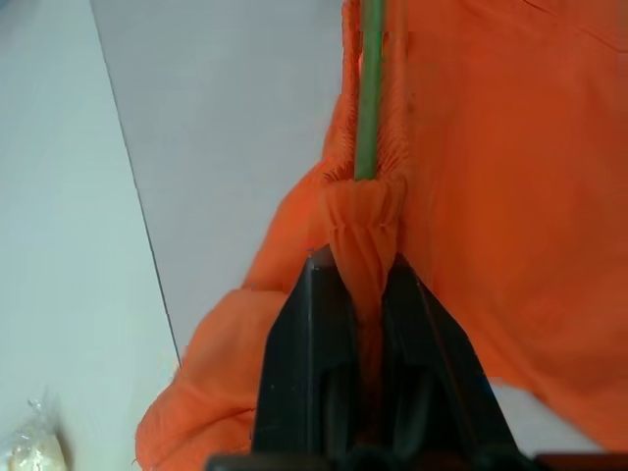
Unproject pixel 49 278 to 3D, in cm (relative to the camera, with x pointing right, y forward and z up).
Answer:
(-26.3, 37.9, -4.2)

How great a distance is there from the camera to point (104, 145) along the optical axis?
1.282 feet

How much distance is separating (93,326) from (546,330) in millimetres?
349

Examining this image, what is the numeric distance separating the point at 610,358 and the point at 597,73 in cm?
15.1

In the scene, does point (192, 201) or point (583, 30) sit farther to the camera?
point (192, 201)

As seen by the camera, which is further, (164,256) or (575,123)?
(164,256)

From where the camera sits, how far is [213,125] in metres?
0.34

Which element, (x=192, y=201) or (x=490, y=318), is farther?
(x=192, y=201)

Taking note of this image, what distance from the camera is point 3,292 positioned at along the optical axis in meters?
0.40

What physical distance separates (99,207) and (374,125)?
36.7 centimetres

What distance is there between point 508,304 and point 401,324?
6.05 inches

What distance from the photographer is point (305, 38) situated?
320mm

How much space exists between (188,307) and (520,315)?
0.23 m

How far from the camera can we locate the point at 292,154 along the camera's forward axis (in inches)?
11.80

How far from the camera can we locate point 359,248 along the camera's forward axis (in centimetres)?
6.8

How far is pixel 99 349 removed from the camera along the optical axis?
1.094 ft

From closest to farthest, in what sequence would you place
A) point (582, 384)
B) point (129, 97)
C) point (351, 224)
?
1. point (351, 224)
2. point (582, 384)
3. point (129, 97)

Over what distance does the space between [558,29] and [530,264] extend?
14.0 centimetres

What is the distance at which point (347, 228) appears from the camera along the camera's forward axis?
68 millimetres

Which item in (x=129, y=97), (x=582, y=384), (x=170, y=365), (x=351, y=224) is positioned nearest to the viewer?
(x=351, y=224)

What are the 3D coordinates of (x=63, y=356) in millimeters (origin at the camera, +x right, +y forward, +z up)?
(-230, 348, -110)

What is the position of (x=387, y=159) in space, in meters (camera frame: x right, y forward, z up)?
(0.015, 0.079, 0.016)

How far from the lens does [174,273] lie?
12.63 inches
